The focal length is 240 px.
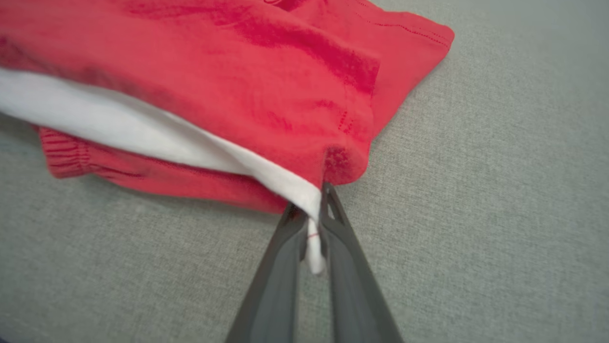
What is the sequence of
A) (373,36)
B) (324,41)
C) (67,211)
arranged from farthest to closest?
(373,36), (324,41), (67,211)

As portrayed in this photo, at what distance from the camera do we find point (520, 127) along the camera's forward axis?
17.2cm

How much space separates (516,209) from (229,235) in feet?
0.549

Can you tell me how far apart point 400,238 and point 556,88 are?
231mm

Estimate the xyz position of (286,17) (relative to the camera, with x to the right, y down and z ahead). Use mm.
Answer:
(-12, -102, 155)

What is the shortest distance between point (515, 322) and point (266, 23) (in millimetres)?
221

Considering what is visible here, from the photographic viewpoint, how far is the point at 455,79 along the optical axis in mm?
187

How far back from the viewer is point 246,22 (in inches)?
6.15

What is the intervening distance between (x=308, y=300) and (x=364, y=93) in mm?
124

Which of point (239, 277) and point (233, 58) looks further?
point (233, 58)

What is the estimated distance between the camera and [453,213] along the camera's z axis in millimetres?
134

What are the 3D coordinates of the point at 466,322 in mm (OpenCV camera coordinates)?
(79, 74, 113)

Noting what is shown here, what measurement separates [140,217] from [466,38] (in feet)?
1.000

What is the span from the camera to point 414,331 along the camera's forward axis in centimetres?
11.0

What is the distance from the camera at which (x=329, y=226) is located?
0.253 feet

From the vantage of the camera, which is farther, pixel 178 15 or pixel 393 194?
pixel 178 15

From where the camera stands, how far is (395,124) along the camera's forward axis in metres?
0.156

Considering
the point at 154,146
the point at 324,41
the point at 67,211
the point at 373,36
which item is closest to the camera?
the point at 154,146

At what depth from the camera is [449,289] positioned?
11.7cm

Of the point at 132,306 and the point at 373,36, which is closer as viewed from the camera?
the point at 132,306

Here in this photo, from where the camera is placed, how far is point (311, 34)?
15.2 cm

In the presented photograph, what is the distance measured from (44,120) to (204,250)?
87 mm

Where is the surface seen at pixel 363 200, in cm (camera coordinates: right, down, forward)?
(3.3, 1.6, 13.1)
